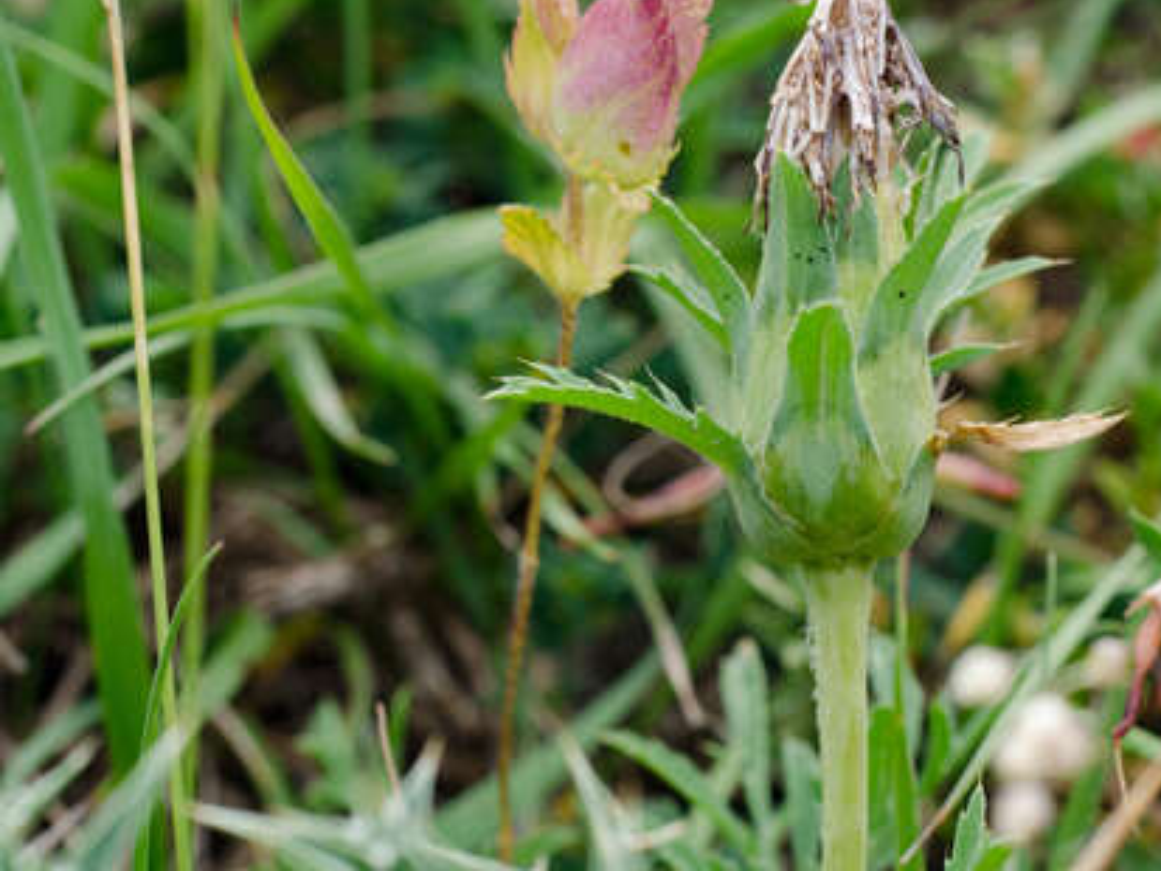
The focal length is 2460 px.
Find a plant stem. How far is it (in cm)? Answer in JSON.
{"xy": [527, 594], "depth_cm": 17.8}
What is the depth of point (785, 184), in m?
0.14
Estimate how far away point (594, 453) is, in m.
0.25
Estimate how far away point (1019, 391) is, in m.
0.25
